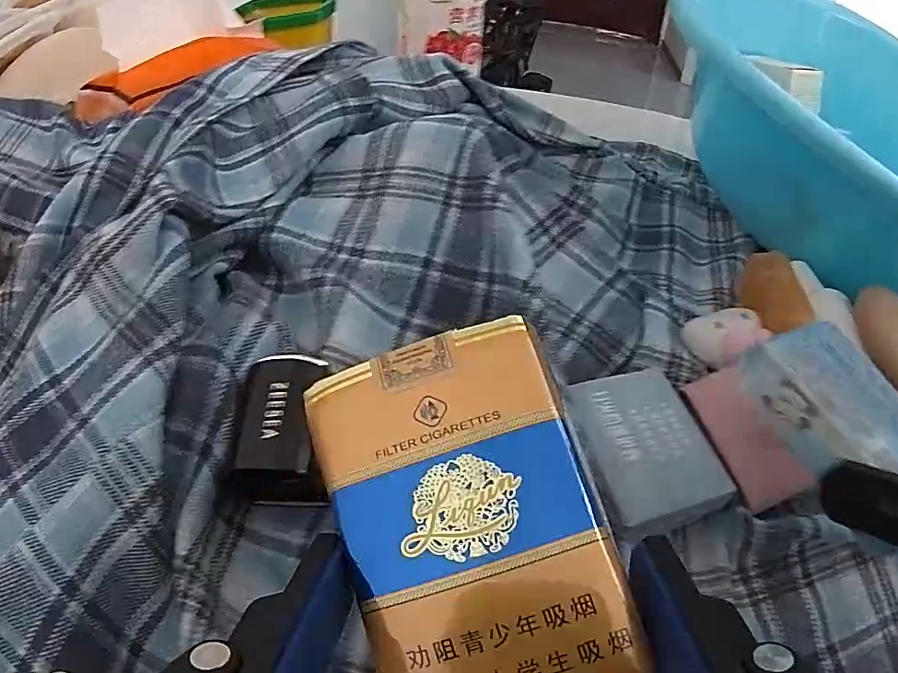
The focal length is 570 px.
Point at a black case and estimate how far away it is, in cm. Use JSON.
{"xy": [274, 431], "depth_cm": 16.1}
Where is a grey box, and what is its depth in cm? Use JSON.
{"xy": [647, 458], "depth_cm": 20.0}
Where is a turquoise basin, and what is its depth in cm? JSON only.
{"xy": [891, 182], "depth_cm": 19.1}
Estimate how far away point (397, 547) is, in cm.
10.8
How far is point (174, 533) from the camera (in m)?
0.150
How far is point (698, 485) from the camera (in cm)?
19.5
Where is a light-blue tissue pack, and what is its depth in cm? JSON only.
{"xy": [835, 403], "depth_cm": 14.8}
